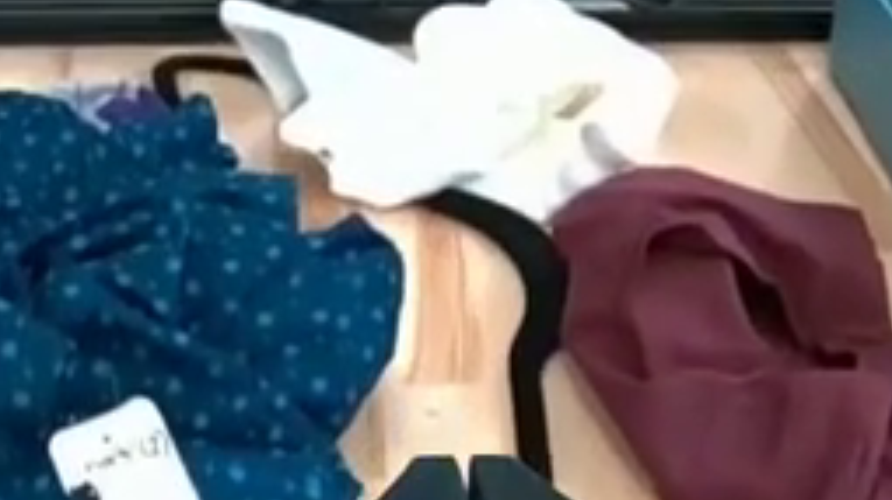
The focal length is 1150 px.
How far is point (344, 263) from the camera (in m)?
0.397
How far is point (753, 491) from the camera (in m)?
0.390
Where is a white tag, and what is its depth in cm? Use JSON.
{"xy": [117, 463], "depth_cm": 35.3}
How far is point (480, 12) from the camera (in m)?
0.537
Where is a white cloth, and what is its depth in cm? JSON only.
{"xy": [519, 113], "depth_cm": 54.4}
